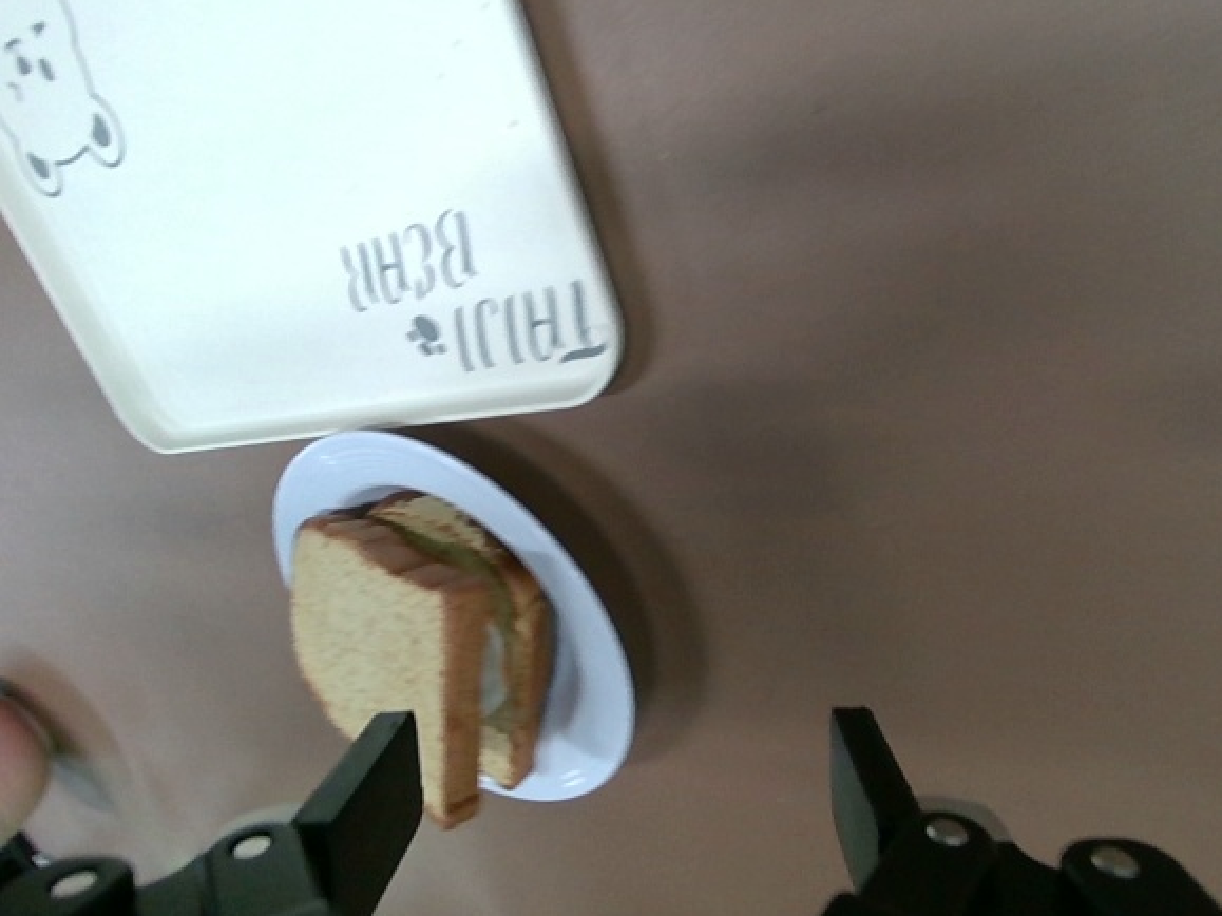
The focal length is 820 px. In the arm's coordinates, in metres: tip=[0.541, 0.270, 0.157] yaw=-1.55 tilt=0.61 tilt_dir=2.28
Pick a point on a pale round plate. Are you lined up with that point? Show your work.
Pale round plate: at (345, 471)
Spot straight below the gripper: (858, 415)
Error right in the picture ≈ -0.233 m
Error up in the picture ≈ -0.067 m
Picture right, in the arm's axes = (cos(yaw), sin(yaw)) = (cos(-1.55), sin(-1.55)) = (0.021, -1.000)
Picture up, in the arm's axes = (-sin(yaw), cos(yaw)) = (1.000, 0.021)
Move = error right × picture right + error up × picture up = -0.233 × (0.021, -1.000) + (-0.067) × (1.000, 0.021) = (-0.072, 0.232) m
New position = tip + move = (0.541, 0.270) + (-0.072, 0.232) = (0.469, 0.502) m
Distance to move = √((-0.072)² + 0.232²) = 0.243 m
Lined up (within 0.02 m)? 0.243 ≥ 0.02, so no
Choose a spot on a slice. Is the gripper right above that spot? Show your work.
Slice: at (387, 619)
Spot straight below the gripper: (858, 415)
Error right in the picture ≈ -0.179 m
Error up in the picture ≈ -0.108 m
Picture right, in the arm's axes = (cos(yaw), sin(yaw)) = (cos(-1.55), sin(-1.55)) = (0.021, -1.000)
Picture up, in the arm's axes = (-sin(yaw), cos(yaw)) = (1.000, 0.021)
Move = error right × picture right + error up × picture up = -0.179 × (0.021, -1.000) + (-0.108) × (1.000, 0.021) = (-0.112, 0.177) m
New position = tip + move = (0.541, 0.270) + (-0.112, 0.177) = (0.429, 0.447) m
Distance to move = √((-0.112)² + 0.177²) = 0.209 m
Lined up (within 0.02 m)? 0.209 ≥ 0.02, so no
